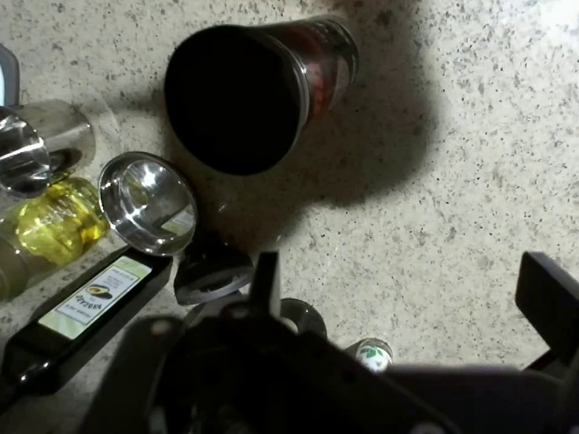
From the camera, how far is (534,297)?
0.145m

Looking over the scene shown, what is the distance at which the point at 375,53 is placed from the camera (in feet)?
1.328

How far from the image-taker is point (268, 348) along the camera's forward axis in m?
0.094

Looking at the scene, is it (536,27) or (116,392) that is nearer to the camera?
(116,392)

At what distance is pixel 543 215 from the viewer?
1.368 feet

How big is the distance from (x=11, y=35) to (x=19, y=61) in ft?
0.093

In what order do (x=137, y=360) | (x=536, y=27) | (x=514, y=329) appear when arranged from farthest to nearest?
1. (x=514, y=329)
2. (x=536, y=27)
3. (x=137, y=360)

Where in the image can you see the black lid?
(234, 99)

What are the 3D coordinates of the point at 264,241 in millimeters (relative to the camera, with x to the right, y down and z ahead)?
(-30, 30, 536)

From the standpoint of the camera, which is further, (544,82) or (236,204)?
(236,204)

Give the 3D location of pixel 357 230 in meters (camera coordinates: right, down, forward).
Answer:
(0.076, 0.015, 0.488)

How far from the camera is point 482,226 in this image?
441 millimetres

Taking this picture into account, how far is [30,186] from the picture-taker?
51.4 cm

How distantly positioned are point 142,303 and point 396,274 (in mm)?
310

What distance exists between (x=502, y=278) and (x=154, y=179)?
41.3 cm

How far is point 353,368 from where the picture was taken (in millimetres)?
87

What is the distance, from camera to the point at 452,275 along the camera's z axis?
18.65 inches

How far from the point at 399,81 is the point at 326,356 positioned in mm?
366
